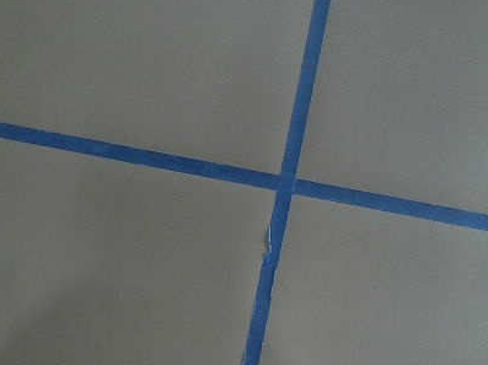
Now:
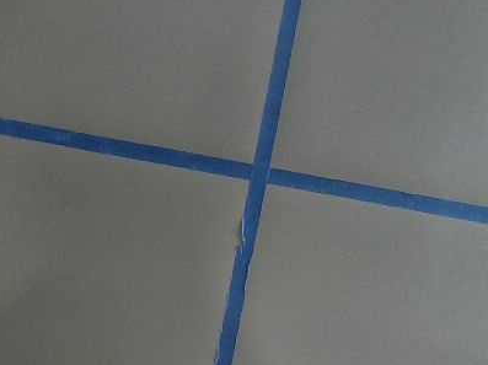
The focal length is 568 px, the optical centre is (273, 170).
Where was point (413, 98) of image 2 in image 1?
[434, 113]
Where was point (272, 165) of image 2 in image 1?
[297, 176]
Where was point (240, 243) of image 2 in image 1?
[266, 251]
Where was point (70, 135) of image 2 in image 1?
[107, 147]
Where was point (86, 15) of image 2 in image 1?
[124, 34]
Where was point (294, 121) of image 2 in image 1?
[319, 134]
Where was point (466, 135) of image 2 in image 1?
[486, 148]
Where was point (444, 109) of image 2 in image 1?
[464, 123]
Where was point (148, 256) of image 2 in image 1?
[178, 262]
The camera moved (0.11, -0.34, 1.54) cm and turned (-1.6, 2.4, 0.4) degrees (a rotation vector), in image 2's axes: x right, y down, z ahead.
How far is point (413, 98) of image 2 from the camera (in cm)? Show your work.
Match in image 1: (434, 113)
Lens distortion: small
With the camera's turn undone = (434, 113) rotated by (1.6, -2.4, -0.4) degrees = (409, 97)
Disparity in x = 409 − 413 = -4 px, too small to triangulate
Depth ≈ 34.7 cm
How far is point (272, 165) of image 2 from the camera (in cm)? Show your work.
Match in image 1: (297, 176)
Lens distortion: small
With the camera's turn undone = (297, 176) rotated by (1.6, -2.4, -0.4) degrees = (273, 160)
Disparity in y = 160 − 165 = -5 px, too small to triangulate
Depth ≈ 34.5 cm
